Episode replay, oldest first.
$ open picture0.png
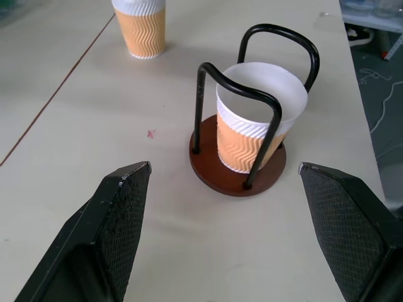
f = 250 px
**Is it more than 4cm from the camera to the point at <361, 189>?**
Yes

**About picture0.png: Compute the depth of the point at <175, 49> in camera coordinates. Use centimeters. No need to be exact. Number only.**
36

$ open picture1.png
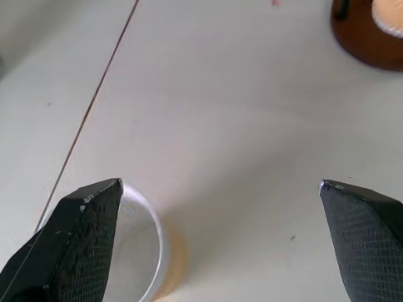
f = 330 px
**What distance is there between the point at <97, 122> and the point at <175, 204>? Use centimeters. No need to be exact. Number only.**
11

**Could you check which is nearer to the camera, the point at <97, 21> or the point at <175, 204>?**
point at <175, 204>

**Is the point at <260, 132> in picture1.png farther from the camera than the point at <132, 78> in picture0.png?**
No

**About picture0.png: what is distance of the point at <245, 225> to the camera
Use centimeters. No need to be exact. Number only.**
23

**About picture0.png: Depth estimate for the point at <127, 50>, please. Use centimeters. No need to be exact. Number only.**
36

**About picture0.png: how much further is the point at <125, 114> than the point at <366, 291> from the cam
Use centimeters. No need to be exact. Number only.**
23

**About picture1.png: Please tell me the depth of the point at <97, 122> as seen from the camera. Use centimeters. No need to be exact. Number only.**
29

